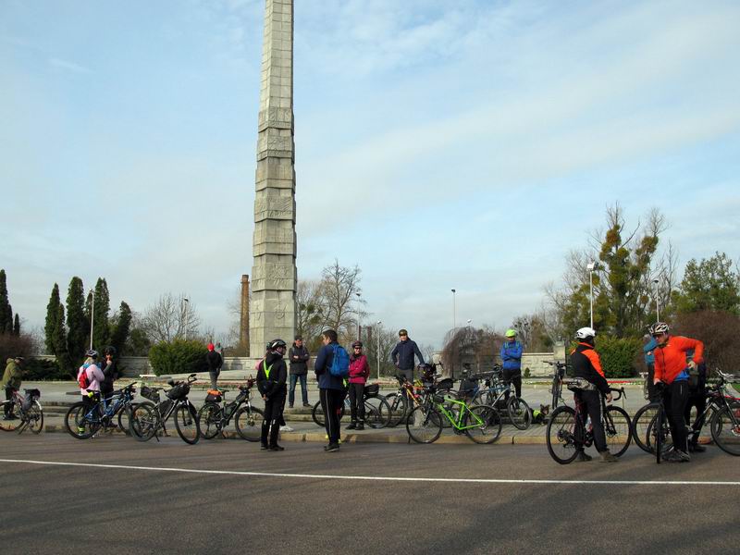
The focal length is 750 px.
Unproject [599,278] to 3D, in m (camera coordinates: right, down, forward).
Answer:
(15.86, 0.10, 51.78)

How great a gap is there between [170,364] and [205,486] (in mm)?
34622

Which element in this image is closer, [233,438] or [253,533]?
[253,533]

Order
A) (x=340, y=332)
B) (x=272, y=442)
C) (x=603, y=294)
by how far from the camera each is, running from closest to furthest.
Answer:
(x=272, y=442) → (x=603, y=294) → (x=340, y=332)

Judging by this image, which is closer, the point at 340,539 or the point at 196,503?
the point at 340,539

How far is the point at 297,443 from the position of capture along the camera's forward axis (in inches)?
552

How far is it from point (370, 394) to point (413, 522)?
28.3 ft

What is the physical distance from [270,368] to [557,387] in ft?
19.7

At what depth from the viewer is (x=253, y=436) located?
14094mm

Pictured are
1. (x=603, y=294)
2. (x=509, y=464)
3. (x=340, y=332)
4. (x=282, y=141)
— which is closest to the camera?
(x=509, y=464)

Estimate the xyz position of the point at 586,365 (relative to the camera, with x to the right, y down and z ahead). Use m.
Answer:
(2.99, 1.22, 10.34)

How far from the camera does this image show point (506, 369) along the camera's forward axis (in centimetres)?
1511

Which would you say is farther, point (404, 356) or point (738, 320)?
point (738, 320)

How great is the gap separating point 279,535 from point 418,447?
6666 mm

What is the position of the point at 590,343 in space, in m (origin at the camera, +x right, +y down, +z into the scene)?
(3.09, 0.93, 10.50)

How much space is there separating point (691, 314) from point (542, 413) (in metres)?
26.3

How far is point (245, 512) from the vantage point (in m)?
7.27

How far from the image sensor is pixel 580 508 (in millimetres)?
7211

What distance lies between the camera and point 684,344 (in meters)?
10.5

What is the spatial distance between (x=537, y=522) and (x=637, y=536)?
891 millimetres

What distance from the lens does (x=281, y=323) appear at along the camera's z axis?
31250 mm

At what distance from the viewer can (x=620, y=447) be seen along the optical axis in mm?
10992

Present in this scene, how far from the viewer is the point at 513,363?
15.2 m
